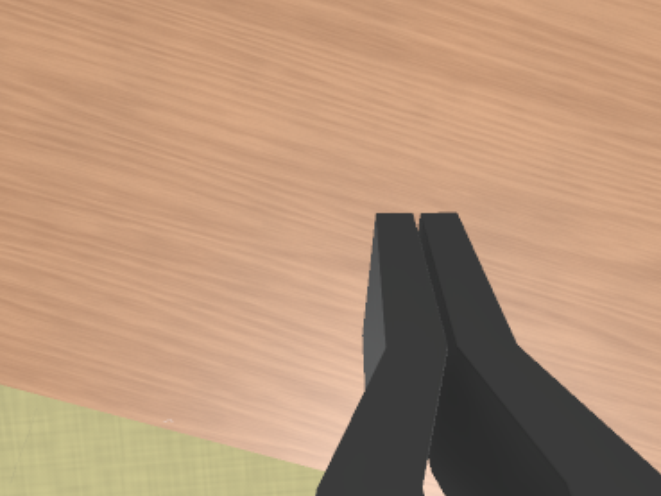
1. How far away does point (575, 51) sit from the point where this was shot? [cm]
~24.4 centimetres.
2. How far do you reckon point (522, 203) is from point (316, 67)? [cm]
~6.8 centimetres.
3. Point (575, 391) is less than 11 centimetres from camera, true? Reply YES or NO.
NO.
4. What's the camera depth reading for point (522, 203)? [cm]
~25.0 centimetres.
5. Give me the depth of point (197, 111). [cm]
~23.9 centimetres.
